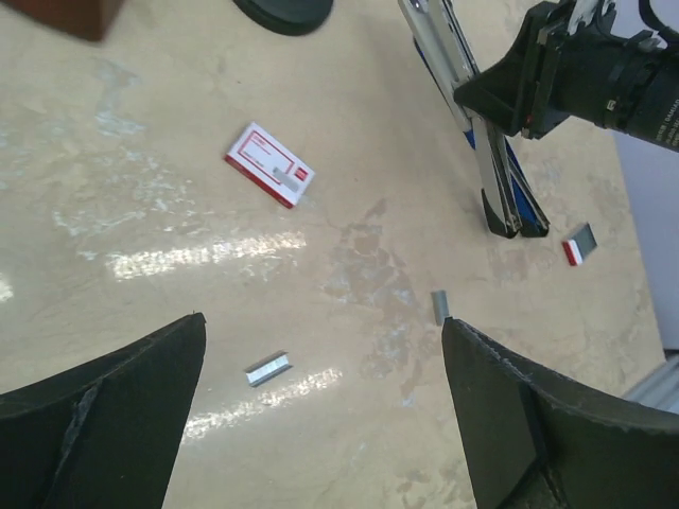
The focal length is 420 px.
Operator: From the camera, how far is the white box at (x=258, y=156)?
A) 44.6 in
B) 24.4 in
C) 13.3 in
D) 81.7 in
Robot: C
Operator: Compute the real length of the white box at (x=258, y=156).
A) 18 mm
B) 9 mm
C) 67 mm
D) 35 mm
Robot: C
